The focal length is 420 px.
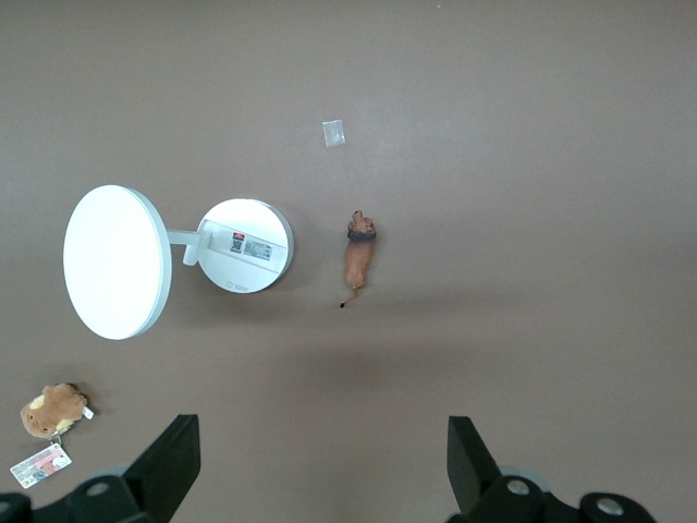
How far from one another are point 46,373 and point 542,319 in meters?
0.687

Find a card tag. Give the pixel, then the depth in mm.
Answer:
(41, 465), 609 mm

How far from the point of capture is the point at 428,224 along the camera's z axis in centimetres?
53.5

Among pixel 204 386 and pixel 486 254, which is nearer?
pixel 486 254

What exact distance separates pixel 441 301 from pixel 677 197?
1.027 ft

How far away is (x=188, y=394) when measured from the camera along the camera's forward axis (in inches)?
23.03

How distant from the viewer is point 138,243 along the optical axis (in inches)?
11.87

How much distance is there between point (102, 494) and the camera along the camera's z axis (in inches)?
3.99

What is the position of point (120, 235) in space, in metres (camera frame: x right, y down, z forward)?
(-0.170, -0.022, 0.309)

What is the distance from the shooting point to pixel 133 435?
1.962 ft

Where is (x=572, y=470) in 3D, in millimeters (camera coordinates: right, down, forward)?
(297, 275, 564)

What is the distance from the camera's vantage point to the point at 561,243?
1.730 feet

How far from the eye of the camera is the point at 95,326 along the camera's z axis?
0.328 m

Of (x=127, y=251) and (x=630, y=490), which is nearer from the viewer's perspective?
(x=127, y=251)

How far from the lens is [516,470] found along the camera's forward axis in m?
0.564

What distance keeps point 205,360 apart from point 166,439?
476 mm

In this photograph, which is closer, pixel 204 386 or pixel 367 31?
pixel 367 31

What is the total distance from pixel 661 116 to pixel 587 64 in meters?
0.108
